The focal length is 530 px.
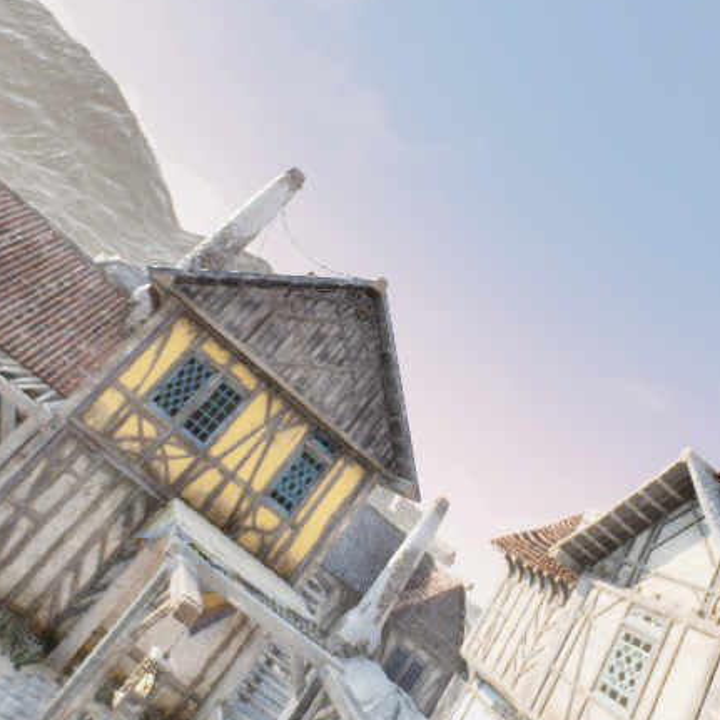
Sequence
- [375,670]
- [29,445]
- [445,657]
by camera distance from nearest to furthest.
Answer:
[29,445] < [375,670] < [445,657]

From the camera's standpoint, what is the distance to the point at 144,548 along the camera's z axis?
10282mm

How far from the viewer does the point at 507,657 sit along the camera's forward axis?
14.7 m

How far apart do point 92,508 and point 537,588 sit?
1137 centimetres

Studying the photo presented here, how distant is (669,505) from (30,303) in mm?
15596

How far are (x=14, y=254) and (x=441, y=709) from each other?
53532mm

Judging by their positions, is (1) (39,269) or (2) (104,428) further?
(1) (39,269)

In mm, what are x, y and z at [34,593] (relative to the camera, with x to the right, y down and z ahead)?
(-5616, 3951, 10108)

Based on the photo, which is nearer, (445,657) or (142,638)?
(142,638)

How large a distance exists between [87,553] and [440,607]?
17.3 m

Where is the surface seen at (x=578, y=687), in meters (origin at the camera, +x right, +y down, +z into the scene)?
(4.18, 6.11, 10.79)

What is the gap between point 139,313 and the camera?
1493 cm

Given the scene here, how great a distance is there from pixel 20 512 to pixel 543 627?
12070mm

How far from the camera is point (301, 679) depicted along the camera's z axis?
8430mm

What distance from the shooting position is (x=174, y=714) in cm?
1076

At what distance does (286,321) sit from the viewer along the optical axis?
11.4m

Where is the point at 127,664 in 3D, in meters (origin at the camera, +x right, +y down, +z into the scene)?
(-4.14, 5.36, 10.56)

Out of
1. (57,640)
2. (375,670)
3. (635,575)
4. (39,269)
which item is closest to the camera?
(57,640)

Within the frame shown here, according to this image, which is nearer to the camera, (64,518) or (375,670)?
(64,518)

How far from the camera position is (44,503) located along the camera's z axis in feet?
33.4

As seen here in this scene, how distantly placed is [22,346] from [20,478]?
3.93 metres

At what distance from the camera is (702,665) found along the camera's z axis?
910cm

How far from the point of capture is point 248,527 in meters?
11.3
